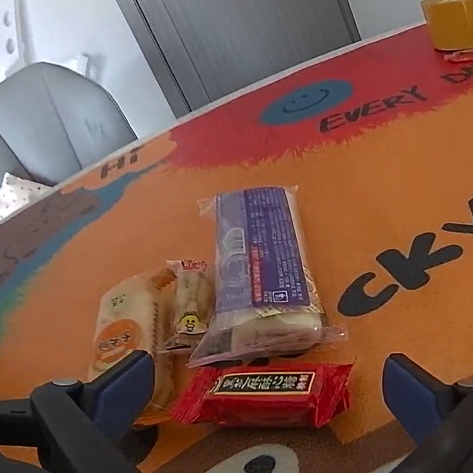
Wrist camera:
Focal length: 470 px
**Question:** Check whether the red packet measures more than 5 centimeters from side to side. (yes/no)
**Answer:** No.

